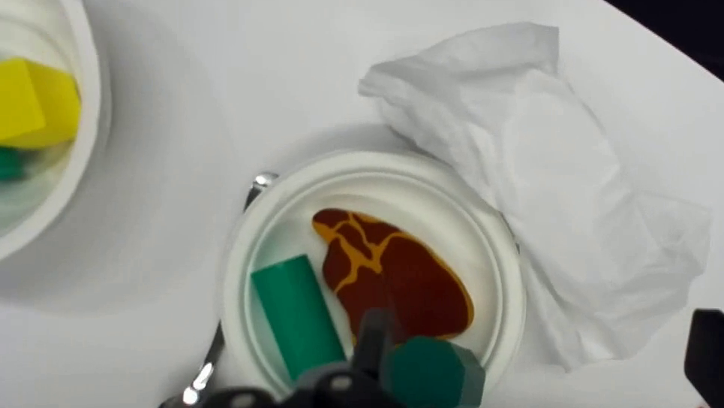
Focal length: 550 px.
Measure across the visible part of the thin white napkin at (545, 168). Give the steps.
Actual size ≈ 17.7 cm
Edge pixels: (450, 39), (661, 324)
Apparent size = sqrt((661 - 450)^2 + (324 - 39)^2) = 355 px
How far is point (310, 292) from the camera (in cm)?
26.6
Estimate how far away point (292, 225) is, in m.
0.277
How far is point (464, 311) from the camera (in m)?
0.279
